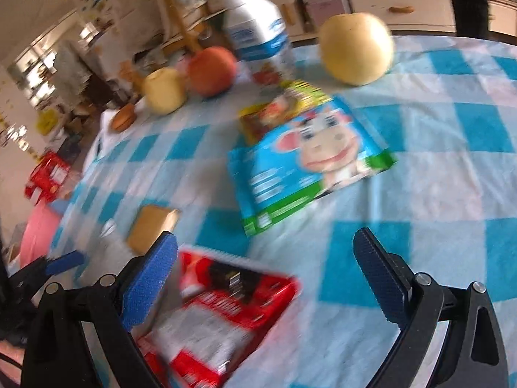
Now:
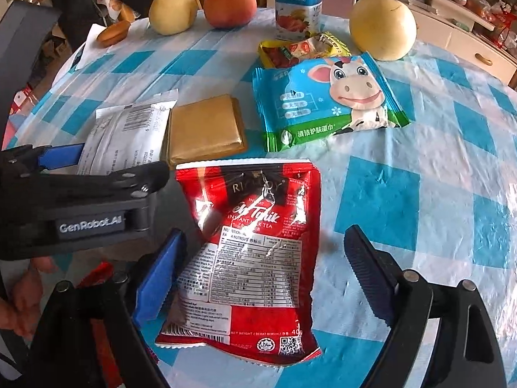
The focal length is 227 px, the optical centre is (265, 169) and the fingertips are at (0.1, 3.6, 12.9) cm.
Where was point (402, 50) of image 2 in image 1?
[380, 66]
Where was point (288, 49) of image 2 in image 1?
[258, 117]
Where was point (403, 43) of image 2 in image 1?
[379, 59]
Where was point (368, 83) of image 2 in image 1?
[338, 135]
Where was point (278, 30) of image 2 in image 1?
[259, 87]
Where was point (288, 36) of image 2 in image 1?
[268, 90]
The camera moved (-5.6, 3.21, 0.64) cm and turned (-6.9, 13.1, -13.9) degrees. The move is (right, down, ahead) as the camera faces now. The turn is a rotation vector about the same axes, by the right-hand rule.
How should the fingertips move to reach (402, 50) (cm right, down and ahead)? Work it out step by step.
Same point in image 1: (380, 66)
Lens distortion: too large to triangulate
Estimated depth ≈ 18.8 cm
Right of the camera ≈ 14.9 cm
Down from the camera ≈ -13.0 cm
From the fingertips = (right, down, depth) − fingertips = (14.9, -13.0, 18.8) − (0.1, 3.6, 12.9) = (14.8, -16.6, 5.9) cm
Between the fingers? no
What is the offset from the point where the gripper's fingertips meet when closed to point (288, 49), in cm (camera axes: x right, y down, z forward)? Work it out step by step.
Same point in image 1: (258, 117)
Lens distortion: large, but it mostly cancels out here
Without the rotation = (258, 117) rotated by (6.9, -13.1, 13.9) degrees = (221, 79)
Disparity in x = 221 − 288 = -67 px
Pixels from centre = 221 − 265 = -44 px
Depth = (focal length × move right − pixels from centre × move ahead) ÷ disparity = (227 × (-5.6) − (-44) × 0.64) ÷ (-67) = (-1271.2 − (-28.16)) ÷ (-67) = -1243.04 ÷ (-67) = 18.6 cm
Right of the camera ≈ 2.1 cm
Down from the camera ≈ -11.0 cm
From the fingertips = (right, down, depth) − fingertips = (2.1, -11.0, 18.6) − (0.1, 3.6, 12.9) = (2.0, -14.6, 5.7) cm
Between the fingers? no
